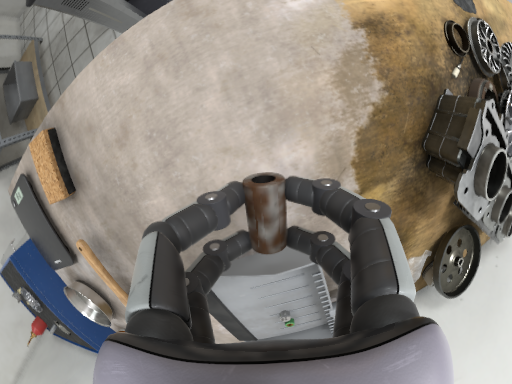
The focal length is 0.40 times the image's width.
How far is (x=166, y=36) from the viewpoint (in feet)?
0.514

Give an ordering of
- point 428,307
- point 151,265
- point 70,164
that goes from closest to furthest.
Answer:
1. point 151,265
2. point 70,164
3. point 428,307

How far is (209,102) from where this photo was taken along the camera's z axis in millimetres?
189

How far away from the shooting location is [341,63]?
0.168 m

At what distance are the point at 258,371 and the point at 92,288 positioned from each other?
0.538 meters

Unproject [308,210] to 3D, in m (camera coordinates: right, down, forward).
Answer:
(0.062, 0.022, 0.236)

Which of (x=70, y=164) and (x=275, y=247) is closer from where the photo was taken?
(x=275, y=247)

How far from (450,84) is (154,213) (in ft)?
1.459

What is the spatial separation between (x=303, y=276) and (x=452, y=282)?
0.327 m

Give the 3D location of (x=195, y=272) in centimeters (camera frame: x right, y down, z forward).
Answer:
(-3.3, 4.5, 10.3)

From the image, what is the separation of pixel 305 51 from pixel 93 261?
40.6cm

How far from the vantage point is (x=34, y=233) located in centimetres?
25.8

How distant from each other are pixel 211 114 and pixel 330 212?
0.157m

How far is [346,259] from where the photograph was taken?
0.099 m

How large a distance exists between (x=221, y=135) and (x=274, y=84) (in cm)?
7.5

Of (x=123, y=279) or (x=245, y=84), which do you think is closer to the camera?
(x=245, y=84)

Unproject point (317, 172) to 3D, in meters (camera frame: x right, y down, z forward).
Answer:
(0.068, -0.022, 0.217)

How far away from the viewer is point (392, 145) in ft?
0.657

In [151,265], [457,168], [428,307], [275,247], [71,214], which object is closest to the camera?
[151,265]

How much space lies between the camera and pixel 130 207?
239mm

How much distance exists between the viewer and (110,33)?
0.709 meters

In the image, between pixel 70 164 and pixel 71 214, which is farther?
pixel 71 214

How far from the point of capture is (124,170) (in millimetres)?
218
